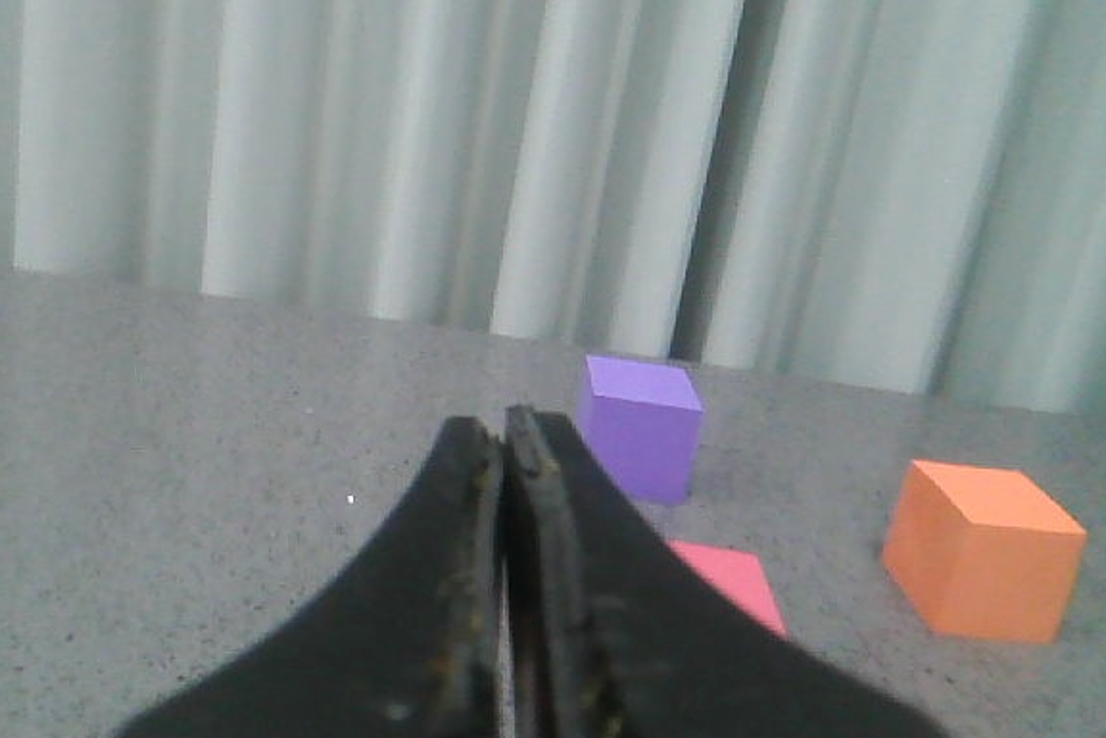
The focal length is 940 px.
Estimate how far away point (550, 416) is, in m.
0.120
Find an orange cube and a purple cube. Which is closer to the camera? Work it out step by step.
Orange cube: pixel (984, 550), depth ≈ 43.5 cm
Purple cube: pixel (642, 410), depth ≈ 51.1 cm
Compare the depths: 43.5 < 51.1
Closer: orange cube
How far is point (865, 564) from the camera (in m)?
0.499
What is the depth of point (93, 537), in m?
0.425
